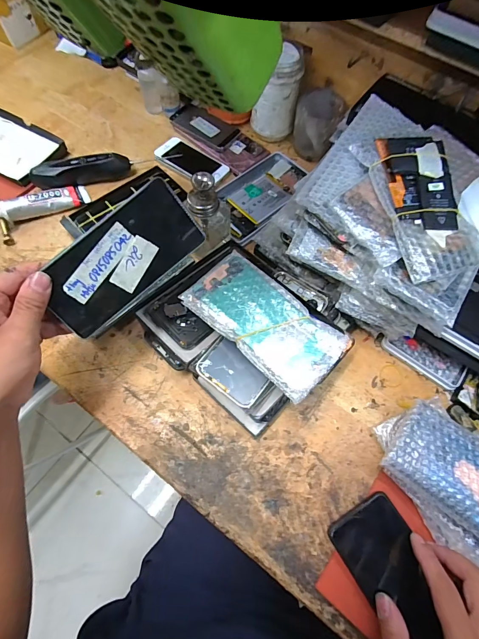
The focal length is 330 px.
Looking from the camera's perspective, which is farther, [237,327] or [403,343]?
[403,343]

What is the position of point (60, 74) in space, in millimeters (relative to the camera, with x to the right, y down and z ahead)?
(-336, -458, 627)

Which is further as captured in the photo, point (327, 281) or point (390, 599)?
point (327, 281)

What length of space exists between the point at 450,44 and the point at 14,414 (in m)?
0.557

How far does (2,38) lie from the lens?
0.642 meters

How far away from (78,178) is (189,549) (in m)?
0.555

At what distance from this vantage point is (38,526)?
91.0 cm

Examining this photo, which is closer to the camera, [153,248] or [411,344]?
[153,248]

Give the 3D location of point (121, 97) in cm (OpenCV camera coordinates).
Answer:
(-21.5, -40.5, 61.0)

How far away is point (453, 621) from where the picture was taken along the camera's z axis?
27.2 cm

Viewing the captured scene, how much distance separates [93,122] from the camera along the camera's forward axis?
58.4 centimetres

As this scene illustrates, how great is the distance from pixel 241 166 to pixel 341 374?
362 mm

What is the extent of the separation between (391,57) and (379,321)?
13.85 inches

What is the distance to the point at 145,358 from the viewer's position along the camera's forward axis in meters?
0.419

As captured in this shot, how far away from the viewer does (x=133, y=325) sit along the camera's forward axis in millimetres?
440

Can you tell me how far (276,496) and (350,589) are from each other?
102 millimetres

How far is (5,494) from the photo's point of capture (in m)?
0.289

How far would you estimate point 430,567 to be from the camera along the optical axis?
0.989ft

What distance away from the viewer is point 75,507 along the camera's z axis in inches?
37.29

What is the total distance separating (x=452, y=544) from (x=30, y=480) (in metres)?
1.038

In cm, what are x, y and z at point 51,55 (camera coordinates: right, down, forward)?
(-36.0, -50.6, 64.2)

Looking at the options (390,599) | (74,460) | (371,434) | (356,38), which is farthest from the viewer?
(74,460)

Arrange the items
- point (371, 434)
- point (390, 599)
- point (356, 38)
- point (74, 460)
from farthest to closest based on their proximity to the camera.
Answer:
1. point (74, 460)
2. point (356, 38)
3. point (371, 434)
4. point (390, 599)
